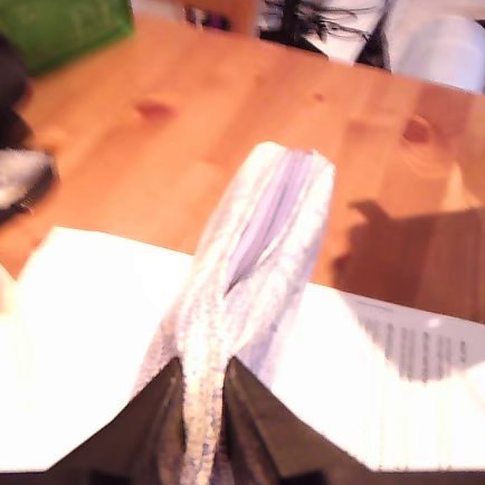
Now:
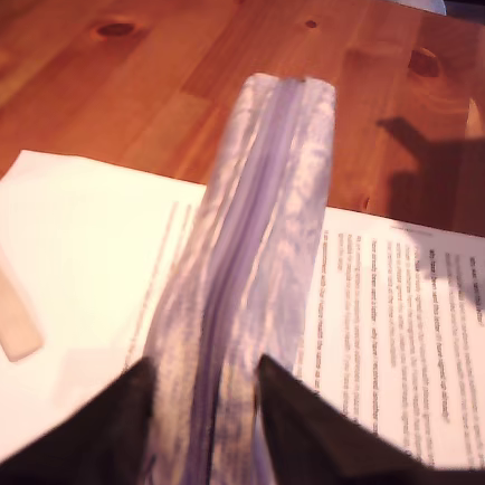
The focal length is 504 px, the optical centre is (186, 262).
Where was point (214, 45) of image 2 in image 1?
[232, 119]
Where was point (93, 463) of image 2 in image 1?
on the gripper
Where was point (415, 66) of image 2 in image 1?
[408, 133]
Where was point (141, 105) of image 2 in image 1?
[169, 174]
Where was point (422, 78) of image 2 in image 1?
[413, 145]
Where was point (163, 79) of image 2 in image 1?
[188, 151]
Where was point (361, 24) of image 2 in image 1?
[363, 96]
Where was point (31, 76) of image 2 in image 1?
[82, 150]
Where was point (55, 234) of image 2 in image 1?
[95, 281]
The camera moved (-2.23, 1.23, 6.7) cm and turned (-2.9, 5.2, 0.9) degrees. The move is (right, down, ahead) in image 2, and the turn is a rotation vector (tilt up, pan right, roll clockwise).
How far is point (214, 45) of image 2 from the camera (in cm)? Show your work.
Match in image 1: (232, 119)
Lens distortion: small
Without the rotation = (232, 119) rotated by (2.9, -5.2, -0.9) degrees = (184, 91)
Parallax in y = 91 − 45 = 46 px
Pixels from centre = 91 − 262 = -171 px
Depth = (focal length × move down − pixels from centre × move ahead) / parallax = (504 × 1.23 − (-171) × 6.7) / 46 = (619.92 − (-1145.7)) / 46 = 1765.62 / 46 = 38.4 cm
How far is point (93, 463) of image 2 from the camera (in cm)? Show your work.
Match in image 1: it moves with the camera, so can't triangulate
Depth by eye ≈ 8.4 cm
